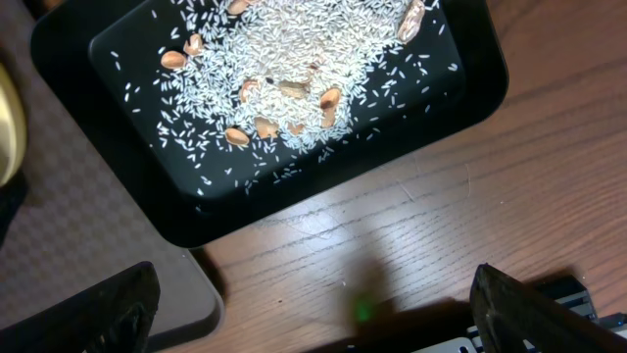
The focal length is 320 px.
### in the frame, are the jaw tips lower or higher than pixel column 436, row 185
Lower.

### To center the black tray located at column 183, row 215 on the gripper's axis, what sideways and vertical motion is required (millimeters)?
112 millimeters left, 76 millimeters down.

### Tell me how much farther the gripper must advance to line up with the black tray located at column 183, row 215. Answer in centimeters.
16.6 centimeters.

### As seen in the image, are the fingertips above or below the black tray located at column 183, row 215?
Below.

